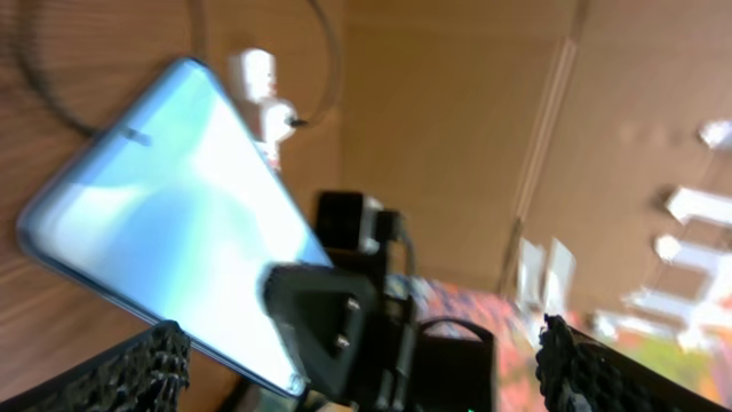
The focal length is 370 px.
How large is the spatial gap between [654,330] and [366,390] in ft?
3.235

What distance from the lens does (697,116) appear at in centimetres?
67.7

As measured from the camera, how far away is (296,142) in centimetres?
65.8

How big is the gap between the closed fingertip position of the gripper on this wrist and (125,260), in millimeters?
72

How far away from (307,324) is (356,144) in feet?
2.414

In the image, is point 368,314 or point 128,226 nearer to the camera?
point 128,226

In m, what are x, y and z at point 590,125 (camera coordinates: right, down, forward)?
(0.441, -0.161, 0.729)

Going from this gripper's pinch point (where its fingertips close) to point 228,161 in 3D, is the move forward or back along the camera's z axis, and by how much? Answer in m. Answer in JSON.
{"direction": "forward", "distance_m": 0.041}

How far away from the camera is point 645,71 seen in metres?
0.669

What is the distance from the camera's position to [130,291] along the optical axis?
0.354 feet

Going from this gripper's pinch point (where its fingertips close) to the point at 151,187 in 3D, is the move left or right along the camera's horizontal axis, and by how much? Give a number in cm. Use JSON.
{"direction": "left", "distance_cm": 6.4}

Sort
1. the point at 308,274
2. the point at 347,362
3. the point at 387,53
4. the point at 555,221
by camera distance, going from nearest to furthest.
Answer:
the point at 308,274, the point at 347,362, the point at 387,53, the point at 555,221

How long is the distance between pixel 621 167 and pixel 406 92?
465 millimetres

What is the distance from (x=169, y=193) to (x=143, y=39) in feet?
0.918

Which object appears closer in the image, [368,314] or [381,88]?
[368,314]

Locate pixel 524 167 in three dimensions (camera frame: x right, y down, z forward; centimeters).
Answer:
(33.8, -8.4, 79.9)

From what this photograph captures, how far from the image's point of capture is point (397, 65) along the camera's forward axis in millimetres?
784

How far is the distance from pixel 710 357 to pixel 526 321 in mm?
411

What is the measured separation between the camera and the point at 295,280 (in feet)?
0.567

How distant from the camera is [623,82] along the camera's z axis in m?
0.684

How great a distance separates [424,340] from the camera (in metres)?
0.275

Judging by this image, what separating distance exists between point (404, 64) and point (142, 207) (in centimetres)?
74.8

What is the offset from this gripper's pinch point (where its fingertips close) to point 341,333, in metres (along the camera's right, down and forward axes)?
(-0.013, 0.035, 0.107)

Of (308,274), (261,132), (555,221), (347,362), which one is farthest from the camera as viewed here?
(555,221)

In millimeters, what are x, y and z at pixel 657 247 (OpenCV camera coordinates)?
(626, 89, 795)

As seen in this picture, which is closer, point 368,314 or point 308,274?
point 308,274

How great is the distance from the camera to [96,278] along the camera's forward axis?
0.099 metres
